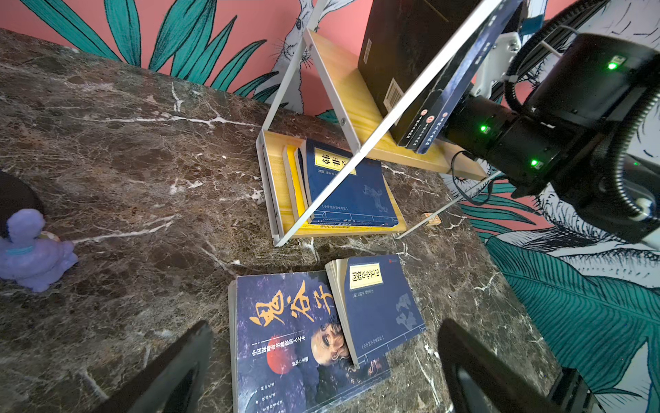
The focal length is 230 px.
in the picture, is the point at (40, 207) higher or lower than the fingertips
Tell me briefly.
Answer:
The point at (40, 207) is higher in the picture.
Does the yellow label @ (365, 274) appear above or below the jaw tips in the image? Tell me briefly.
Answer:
In the image, the yellow label @ (365, 274) is above the jaw tips.
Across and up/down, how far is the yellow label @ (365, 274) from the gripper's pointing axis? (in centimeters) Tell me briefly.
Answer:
Move the gripper 7.1 cm right and 17.7 cm down.
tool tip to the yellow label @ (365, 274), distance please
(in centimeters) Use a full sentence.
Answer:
From the fingertips, the distance to the yellow label @ (365, 274) comes to 28.9 cm.
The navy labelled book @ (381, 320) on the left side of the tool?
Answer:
No.
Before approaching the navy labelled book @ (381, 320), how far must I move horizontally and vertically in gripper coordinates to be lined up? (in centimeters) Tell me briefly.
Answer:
It's 9.3 cm right and 22.6 cm down.
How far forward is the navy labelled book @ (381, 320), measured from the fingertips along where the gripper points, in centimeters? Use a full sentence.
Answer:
The forward offset of the navy labelled book @ (381, 320) from the gripper's fingertips along the gripper's pointing direction is 17.7 cm.
